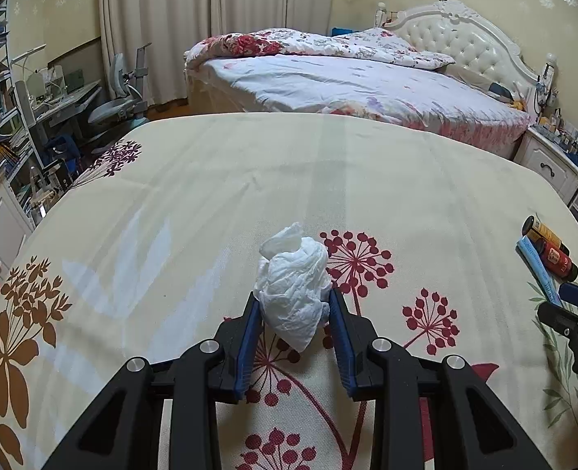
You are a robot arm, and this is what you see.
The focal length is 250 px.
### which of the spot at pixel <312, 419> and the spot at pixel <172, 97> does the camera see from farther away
spot at pixel <172, 97>

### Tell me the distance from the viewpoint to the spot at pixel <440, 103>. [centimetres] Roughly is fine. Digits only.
55

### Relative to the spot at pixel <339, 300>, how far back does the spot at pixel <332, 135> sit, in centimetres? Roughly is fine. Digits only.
18

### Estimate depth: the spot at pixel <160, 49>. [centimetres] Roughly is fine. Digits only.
164

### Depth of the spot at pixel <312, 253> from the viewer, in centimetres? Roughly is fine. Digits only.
10

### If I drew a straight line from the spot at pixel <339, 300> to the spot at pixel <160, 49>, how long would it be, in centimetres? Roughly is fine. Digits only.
266

